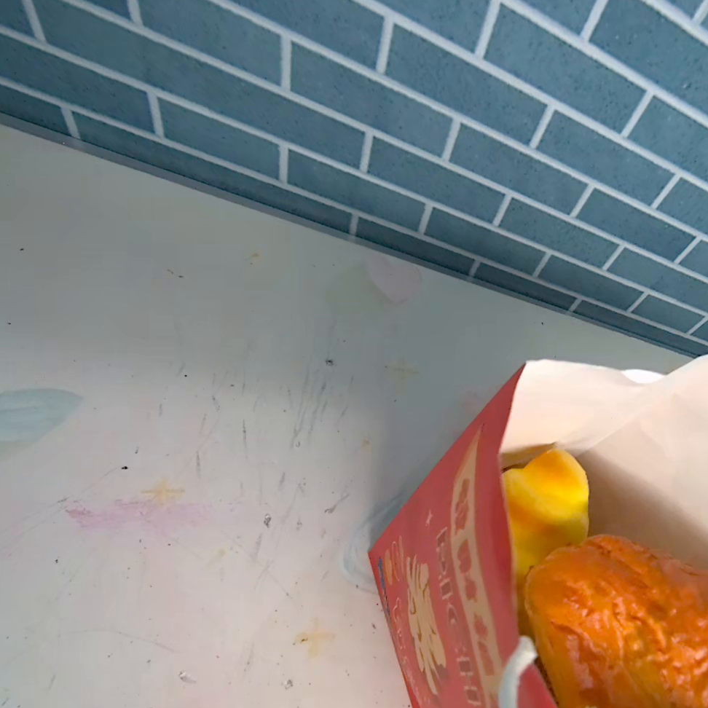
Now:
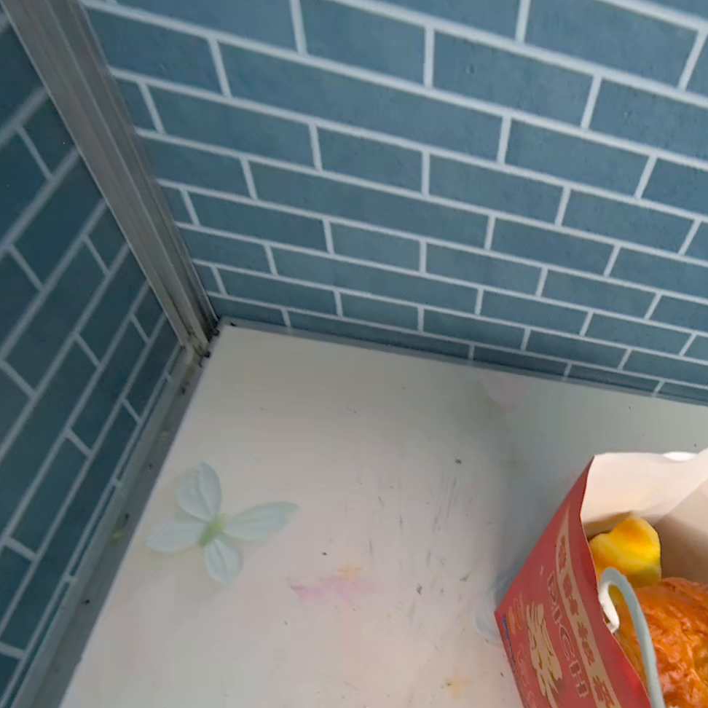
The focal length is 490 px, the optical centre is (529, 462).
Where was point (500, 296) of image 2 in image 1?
[396, 149]
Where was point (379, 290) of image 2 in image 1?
[217, 105]
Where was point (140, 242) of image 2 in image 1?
out of view
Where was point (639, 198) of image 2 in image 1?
[586, 41]
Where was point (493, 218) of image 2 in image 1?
[391, 23]
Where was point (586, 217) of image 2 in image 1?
[517, 53]
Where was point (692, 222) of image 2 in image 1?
[643, 93]
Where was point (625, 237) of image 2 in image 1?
[561, 96]
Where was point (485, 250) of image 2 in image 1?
[377, 73]
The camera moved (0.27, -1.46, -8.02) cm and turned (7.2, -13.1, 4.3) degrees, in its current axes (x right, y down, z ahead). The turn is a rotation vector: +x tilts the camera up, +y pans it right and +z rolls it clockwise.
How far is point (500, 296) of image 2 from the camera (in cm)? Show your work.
Same point in image 1: (396, 149)
Lens distortion: small, but non-square pixels can throw off triangulation
Estimated depth ≈ 52.4 cm
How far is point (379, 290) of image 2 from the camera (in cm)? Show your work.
Same point in image 1: (217, 105)
Lens distortion: small, but non-square pixels can throw off triangulation
Estimated depth ≈ 52.4 cm
